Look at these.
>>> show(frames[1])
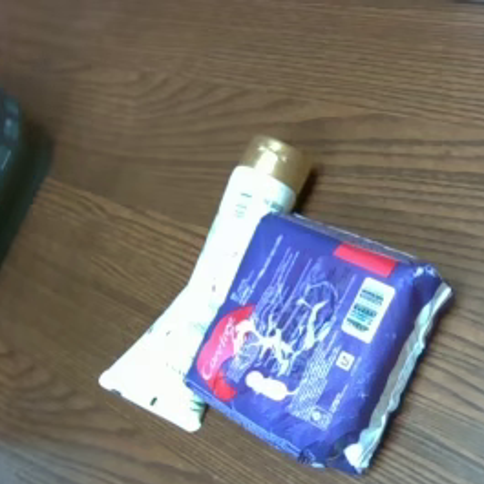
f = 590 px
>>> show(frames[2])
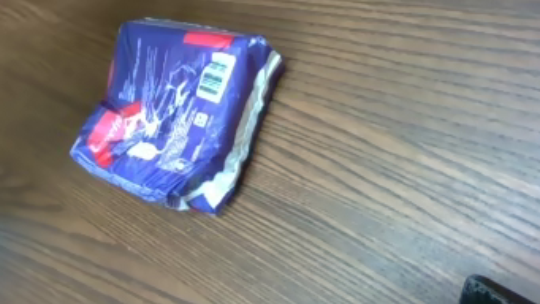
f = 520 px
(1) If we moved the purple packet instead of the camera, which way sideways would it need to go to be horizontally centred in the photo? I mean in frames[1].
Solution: Left
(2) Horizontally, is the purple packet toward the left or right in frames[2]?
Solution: Left
